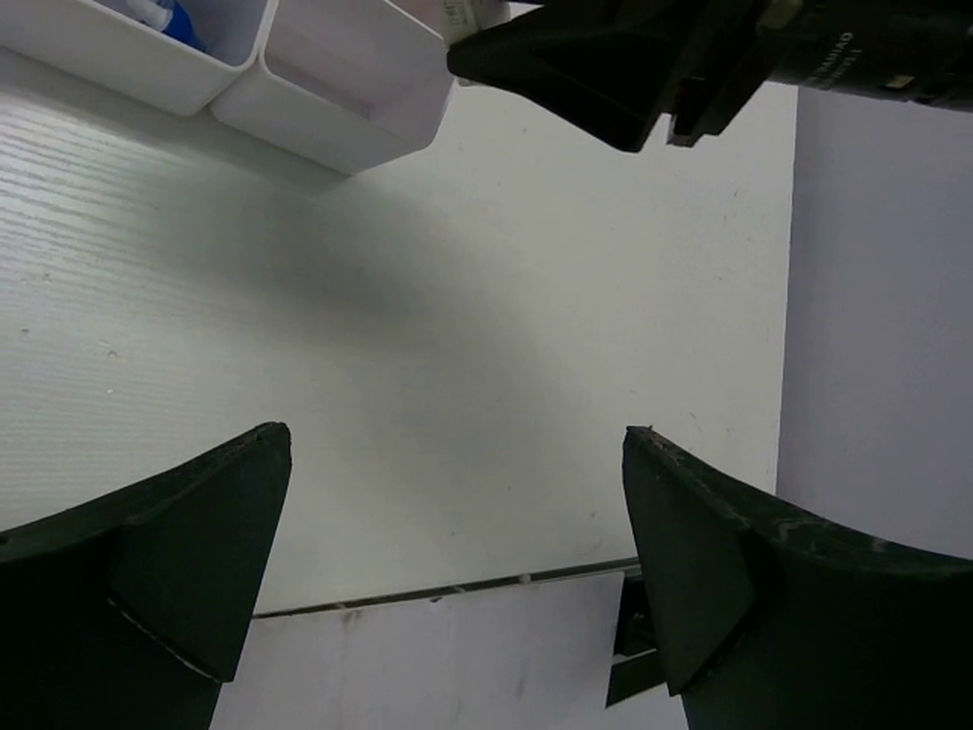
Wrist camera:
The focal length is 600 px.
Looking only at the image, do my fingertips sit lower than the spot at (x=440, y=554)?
no
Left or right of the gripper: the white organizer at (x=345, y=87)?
left
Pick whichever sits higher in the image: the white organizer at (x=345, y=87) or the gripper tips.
the white organizer at (x=345, y=87)
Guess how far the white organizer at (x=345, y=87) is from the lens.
around 34.5 centimeters
